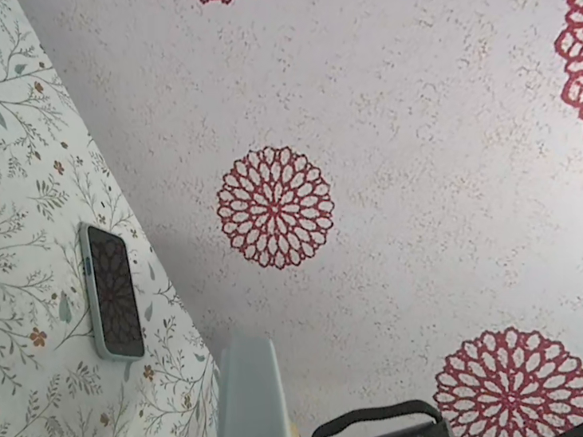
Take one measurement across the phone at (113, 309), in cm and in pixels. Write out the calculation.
Actual span ≈ 14.1 cm
Endpoints: (99, 228), (122, 359)
Apparent span = √((122 - 99)² + (359 - 228)²) = 133 px
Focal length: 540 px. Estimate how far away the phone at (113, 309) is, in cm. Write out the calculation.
Depth = focal length × actual span / apparent span = 540 × 14.1 / 133 = 57.2 cm
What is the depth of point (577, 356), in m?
0.730
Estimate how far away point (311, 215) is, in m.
0.757
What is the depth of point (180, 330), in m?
0.702
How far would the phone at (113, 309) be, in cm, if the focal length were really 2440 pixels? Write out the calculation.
Depth = focal length × actual span / apparent span = 2440 × 14.1 / 133 = 258.7 cm
